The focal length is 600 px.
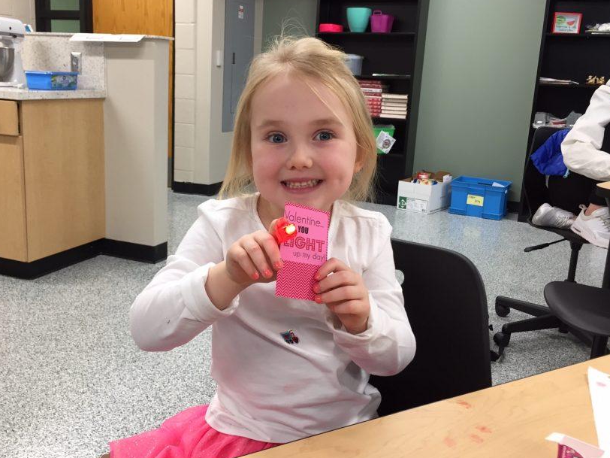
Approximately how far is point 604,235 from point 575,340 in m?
0.53

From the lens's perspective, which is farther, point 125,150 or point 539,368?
point 125,150

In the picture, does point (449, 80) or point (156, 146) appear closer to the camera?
point (156, 146)

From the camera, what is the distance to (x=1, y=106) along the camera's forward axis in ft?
8.93

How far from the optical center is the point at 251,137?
100cm

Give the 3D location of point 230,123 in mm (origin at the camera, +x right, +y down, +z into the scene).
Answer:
(-677, -952, 5384)

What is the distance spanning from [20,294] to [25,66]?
136cm

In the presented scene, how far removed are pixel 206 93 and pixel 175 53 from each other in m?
0.44

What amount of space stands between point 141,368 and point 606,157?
193 cm

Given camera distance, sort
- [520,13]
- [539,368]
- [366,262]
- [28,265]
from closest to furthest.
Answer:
[366,262] < [539,368] < [28,265] < [520,13]

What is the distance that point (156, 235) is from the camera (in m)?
3.26

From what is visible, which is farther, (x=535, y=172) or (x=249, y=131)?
(x=535, y=172)

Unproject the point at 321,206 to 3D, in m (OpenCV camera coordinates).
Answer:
(0.03, -0.04, 0.93)

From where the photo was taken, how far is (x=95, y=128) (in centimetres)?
317

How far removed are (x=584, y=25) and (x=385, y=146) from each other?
1803mm

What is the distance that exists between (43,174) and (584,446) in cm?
285

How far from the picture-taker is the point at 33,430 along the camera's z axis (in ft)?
5.57

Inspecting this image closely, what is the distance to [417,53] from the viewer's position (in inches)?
200

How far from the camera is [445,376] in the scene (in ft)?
3.42

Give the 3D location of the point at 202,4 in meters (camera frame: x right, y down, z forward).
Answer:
(-0.83, -1.82, 4.83)

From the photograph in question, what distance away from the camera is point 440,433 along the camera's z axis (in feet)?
2.07

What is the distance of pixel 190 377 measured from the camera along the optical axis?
6.78ft

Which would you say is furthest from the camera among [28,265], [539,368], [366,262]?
[28,265]
